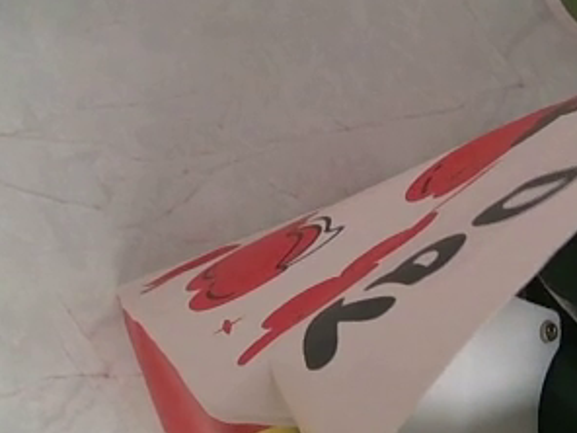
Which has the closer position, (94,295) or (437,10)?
(94,295)

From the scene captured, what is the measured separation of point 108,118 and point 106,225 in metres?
0.044

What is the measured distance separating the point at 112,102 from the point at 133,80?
0.042 ft

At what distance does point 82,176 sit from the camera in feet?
1.028

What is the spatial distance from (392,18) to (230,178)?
4.33 inches

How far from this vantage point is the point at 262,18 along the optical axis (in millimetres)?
338

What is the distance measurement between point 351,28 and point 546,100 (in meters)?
0.109

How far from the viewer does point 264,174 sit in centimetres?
33.6

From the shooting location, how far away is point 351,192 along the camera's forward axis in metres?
0.348

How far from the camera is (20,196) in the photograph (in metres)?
0.306

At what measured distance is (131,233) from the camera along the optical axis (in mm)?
318

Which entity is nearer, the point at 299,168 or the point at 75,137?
the point at 75,137

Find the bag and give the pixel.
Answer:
[478, 223]

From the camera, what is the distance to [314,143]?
1.127ft

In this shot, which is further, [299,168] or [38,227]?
[299,168]

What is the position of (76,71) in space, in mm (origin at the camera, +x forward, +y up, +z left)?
(314, 60, 87)

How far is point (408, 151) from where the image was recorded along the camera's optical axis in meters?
0.357

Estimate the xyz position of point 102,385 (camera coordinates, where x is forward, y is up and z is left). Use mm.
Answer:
(313, -68, 75)
